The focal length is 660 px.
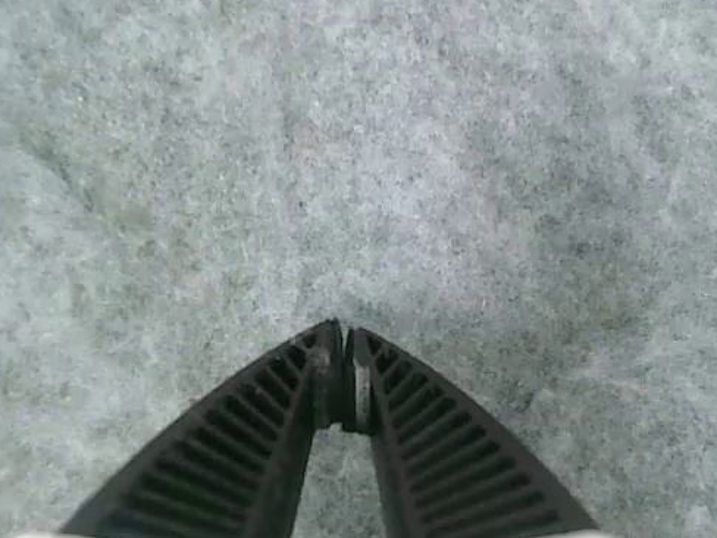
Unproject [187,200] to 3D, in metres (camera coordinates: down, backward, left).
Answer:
(-0.015, -0.146, 0.037)

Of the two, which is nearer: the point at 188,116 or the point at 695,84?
the point at 188,116

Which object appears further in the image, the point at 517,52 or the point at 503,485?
the point at 517,52

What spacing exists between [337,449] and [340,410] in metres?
0.026

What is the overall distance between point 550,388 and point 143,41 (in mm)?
123

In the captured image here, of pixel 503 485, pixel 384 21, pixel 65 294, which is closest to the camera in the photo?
pixel 503 485

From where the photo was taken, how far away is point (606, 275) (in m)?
0.166

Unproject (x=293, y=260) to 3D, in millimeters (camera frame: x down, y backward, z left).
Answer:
(-2, -150, 15)

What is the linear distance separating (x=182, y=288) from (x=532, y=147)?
9.2cm

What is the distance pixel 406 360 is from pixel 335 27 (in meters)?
0.084

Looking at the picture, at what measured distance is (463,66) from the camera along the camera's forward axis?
164 millimetres

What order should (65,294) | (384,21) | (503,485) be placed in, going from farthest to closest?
(384,21)
(65,294)
(503,485)

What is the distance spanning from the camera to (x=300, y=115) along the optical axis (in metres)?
0.153

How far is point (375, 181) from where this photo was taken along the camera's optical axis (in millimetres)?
156

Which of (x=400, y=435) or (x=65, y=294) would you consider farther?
(x=65, y=294)

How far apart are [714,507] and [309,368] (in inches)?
4.59

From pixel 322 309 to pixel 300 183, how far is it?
29 mm

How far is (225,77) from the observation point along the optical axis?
0.150 m

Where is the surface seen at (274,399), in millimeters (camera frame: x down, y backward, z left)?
(21, -112, 14)

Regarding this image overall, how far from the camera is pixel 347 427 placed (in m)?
0.126

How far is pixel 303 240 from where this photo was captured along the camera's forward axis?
0.151 meters

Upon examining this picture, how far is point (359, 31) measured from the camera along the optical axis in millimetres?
158

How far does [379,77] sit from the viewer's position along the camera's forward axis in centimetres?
15.9
